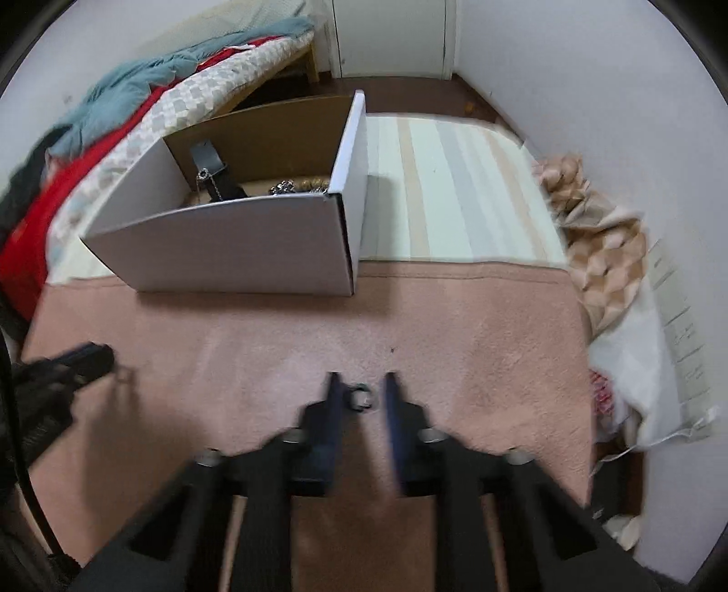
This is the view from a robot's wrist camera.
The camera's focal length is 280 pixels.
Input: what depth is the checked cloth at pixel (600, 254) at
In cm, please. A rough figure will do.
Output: Approx. 42 centimeters.
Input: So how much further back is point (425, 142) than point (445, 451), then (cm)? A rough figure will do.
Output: Approx. 15 centimeters.
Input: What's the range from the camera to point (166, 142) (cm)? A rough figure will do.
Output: Approx. 16 centimeters.
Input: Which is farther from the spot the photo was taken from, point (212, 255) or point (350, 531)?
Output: Point (212, 255).
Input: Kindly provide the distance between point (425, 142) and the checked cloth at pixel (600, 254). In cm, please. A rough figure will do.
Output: Approx. 49 centimeters.
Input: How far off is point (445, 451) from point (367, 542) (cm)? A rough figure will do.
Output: Approx. 7 centimeters.
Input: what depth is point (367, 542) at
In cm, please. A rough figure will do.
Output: Approx. 9 centimeters.
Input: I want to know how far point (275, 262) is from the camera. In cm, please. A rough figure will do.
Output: Approx. 13 centimeters.
